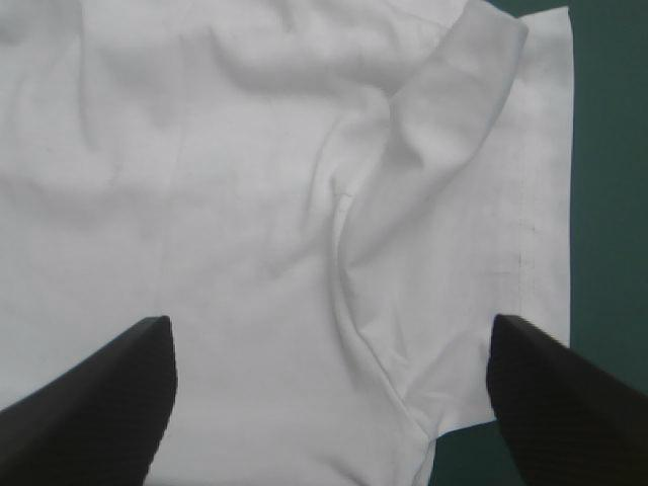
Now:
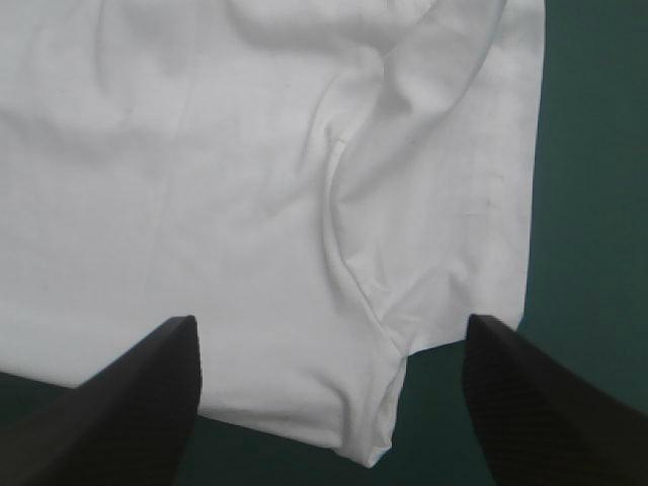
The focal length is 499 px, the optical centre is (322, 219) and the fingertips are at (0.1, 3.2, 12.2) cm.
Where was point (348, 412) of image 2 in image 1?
out of view
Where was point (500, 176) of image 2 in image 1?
[531, 228]
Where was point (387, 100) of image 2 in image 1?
[395, 150]
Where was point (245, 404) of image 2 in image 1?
out of view
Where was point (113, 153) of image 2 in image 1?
[105, 214]
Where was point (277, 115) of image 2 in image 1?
[277, 167]
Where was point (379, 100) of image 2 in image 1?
[386, 148]
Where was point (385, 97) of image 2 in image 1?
[393, 146]
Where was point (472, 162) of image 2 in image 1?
[497, 212]
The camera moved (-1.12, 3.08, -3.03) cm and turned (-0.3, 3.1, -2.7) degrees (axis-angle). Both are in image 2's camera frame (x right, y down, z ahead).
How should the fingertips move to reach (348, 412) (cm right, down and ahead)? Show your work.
Match in image 1: out of view, so can't triangulate
Depth ≈ 27.8 cm
Right of the camera = (x − centre x) × depth ÷ focal length = (348 − 322) × 27.8 ÷ 499 = 1.4 cm
Down from the camera = (y − centre y) × depth ÷ focal length = (412 − 219) × 27.8 ÷ 499 = 10.8 cm
Offset = (right, down, depth) − fingertips = (1.4, 10.8, 27.8) − (0.1, 3.2, 12.2) = (1.3, 7.6, 15.6) cm
Between the fingers? no
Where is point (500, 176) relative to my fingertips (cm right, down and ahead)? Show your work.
Match in image 1: (531, 228)
Lens distortion: small
Without the rotation = (531, 228) rotated by (0.3, -3.1, 2.7) degrees = (499, 234)
Parallax in y = 234 − 176 = 58 px
Pixels from centre = 234 − 219 = 15 px
Depth = (focal length × move down − pixels from centre × move ahead) ÷ parallax = (499 × 3.08 − 15 × (-3.03)) ÷ 58 = (1536.92 − (-45.45)) ÷ 58 = 1582.37 ÷ 58 = 27.3 cm
Right of the camera = (x − centre x) × depth ÷ focal length = (500 − 322) × 27.3 ÷ 499 = 9.7 cm
Down from the camera = (y − centre y) × depth ÷ focal length = (176 − 219) × 27.3 ÷ 499 = -2.4 cm
Offset = (right, down, depth) − fingertips = (9.7, -2.4, 27.3) − (0.1, 3.2, 12.2) = (9.6, -5.6, 15.1) cm
Between the fingers? no
